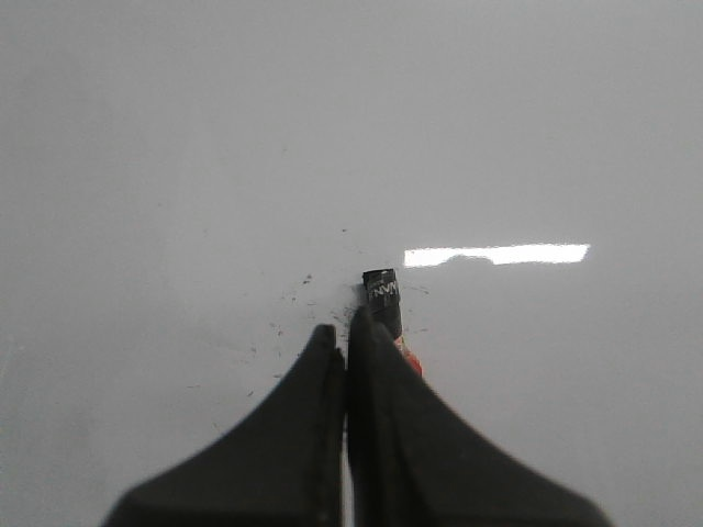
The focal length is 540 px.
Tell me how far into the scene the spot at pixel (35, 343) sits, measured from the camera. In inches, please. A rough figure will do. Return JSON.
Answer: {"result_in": 15}
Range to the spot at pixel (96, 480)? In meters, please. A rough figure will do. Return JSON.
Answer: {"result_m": 0.36}
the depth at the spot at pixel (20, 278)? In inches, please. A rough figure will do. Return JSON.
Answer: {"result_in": 15}
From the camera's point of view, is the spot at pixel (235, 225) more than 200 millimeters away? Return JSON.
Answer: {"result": true}
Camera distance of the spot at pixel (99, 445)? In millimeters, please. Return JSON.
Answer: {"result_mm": 366}
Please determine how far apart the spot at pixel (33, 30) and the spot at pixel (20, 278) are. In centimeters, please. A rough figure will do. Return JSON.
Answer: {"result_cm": 18}
